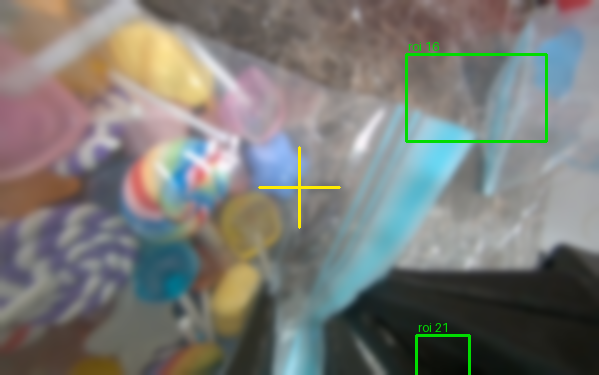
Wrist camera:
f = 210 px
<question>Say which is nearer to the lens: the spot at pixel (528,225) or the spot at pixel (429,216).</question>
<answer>the spot at pixel (429,216)</answer>
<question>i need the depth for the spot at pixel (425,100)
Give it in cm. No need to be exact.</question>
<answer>14cm</answer>
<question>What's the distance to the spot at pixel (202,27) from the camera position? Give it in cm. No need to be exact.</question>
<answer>7cm</answer>
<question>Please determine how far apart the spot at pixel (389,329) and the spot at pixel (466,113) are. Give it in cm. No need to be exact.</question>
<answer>18cm</answer>
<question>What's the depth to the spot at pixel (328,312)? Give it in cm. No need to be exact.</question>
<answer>8cm</answer>
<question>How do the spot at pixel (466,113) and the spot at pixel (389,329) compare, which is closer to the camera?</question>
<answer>the spot at pixel (389,329)</answer>
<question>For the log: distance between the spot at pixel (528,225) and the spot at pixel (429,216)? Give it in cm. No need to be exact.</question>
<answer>32cm</answer>
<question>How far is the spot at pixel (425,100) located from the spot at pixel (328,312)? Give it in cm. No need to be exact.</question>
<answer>14cm</answer>
